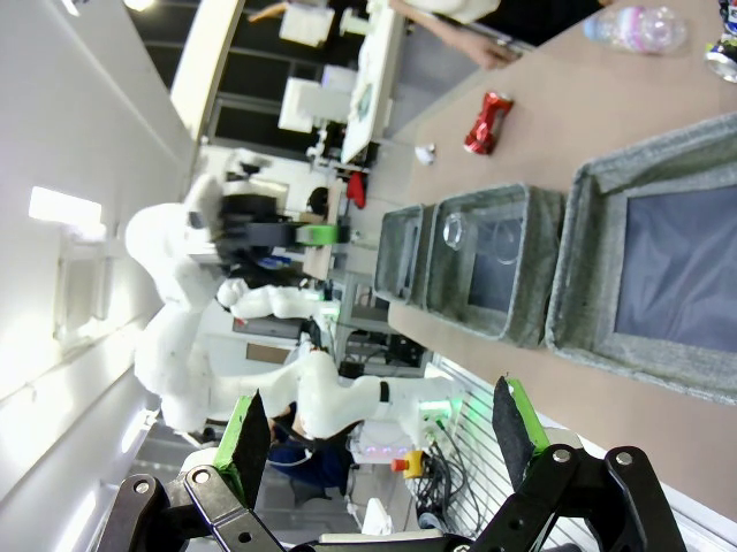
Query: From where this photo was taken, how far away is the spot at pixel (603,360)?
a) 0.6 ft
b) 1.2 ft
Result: b
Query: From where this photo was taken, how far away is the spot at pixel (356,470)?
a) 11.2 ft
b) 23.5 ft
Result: a
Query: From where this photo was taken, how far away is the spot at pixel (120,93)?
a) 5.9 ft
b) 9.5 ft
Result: b
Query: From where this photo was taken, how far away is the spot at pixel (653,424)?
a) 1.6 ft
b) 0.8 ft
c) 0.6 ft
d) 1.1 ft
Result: d
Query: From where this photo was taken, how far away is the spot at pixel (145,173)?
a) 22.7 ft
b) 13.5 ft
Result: b
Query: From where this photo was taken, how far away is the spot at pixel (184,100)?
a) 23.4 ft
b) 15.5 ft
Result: b
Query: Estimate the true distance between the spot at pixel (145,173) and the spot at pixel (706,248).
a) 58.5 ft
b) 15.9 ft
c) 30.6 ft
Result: b
